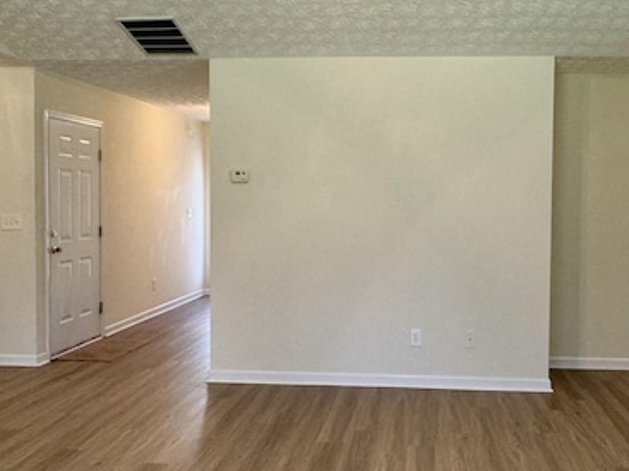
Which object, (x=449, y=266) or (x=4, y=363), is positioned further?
(x=4, y=363)

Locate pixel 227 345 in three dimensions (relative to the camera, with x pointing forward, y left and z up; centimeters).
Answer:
(430, 62, -81)

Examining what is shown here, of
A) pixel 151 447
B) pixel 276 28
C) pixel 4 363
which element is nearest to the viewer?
pixel 151 447

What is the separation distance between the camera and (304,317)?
4.19 metres

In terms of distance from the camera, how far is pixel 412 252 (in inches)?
158

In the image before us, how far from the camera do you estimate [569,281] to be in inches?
173

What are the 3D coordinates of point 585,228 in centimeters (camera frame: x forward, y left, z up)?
(435, -221, 6)

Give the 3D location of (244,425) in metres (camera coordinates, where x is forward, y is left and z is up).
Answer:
(3.45, 0.40, -1.13)

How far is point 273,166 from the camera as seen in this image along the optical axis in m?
4.16

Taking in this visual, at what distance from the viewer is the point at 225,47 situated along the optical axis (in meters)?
4.05

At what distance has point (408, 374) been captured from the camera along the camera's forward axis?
13.3 ft

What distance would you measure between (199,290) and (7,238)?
3.63 metres

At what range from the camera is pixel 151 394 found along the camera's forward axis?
4.08 m

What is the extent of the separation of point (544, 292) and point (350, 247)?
4.68ft

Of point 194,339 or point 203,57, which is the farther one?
point 194,339

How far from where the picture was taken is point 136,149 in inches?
249

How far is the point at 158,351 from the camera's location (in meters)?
5.22

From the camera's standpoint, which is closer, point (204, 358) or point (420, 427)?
point (420, 427)

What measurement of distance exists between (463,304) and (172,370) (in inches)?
92.5

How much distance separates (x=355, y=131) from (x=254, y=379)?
1962mm

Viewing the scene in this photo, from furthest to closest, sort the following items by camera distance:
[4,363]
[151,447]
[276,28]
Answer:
[4,363] → [276,28] → [151,447]

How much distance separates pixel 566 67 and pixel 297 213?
2.35m

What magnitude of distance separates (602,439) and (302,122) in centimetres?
282
